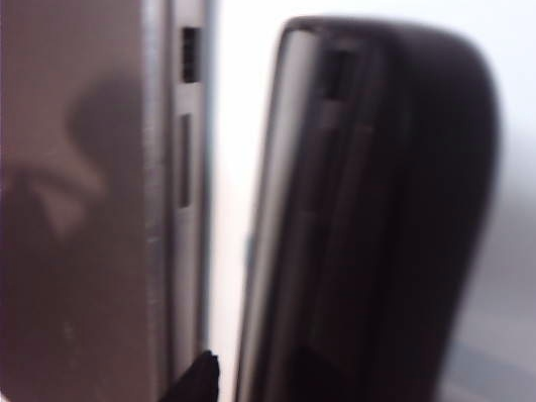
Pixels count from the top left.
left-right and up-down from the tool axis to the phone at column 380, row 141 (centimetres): right: 2 and up: 4
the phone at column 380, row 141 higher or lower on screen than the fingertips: higher
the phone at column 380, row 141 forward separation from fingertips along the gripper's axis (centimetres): 2
